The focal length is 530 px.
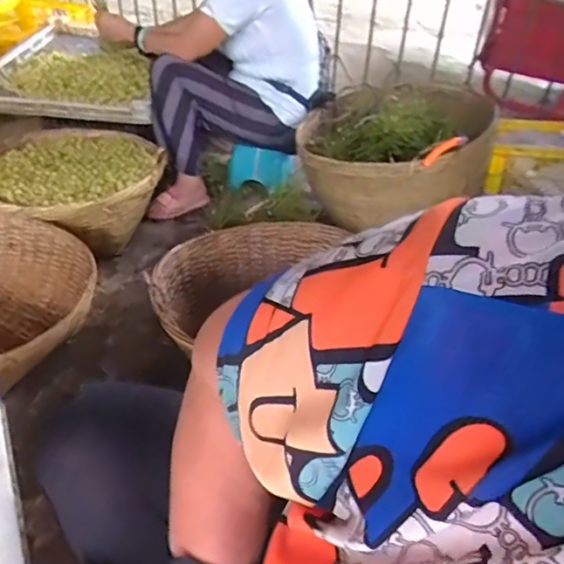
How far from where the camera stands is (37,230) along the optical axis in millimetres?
1296

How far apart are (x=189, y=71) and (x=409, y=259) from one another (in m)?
1.51

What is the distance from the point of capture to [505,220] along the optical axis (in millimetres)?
210

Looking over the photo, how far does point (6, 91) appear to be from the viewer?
1747mm

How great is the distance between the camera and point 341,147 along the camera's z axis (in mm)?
1545

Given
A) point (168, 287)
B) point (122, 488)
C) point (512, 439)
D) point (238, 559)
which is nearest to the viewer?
point (512, 439)

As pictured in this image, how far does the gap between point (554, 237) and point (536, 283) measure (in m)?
0.02

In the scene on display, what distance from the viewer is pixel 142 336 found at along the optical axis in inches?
50.07

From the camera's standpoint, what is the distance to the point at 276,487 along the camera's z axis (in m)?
0.30

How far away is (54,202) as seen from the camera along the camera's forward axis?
136.4 centimetres

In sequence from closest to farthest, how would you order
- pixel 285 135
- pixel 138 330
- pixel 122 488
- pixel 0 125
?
pixel 122 488 → pixel 138 330 → pixel 285 135 → pixel 0 125

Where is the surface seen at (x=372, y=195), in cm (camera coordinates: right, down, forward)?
(22.4, -21.6, 131.9)

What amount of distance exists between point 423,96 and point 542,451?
1571 millimetres

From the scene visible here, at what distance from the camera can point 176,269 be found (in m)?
1.16

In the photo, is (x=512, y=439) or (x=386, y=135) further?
(x=386, y=135)

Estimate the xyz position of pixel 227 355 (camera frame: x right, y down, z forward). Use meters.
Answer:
(-0.036, 0.048, 0.349)

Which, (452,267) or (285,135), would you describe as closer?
(452,267)

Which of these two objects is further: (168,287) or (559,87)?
(559,87)

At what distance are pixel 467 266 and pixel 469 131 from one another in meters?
1.58

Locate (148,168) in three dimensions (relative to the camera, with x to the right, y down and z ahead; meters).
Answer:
(-0.376, -0.322, 1.503)

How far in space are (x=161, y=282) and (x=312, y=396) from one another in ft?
2.88

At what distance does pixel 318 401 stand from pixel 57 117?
170.2 centimetres

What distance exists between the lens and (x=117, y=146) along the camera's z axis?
1.67 meters
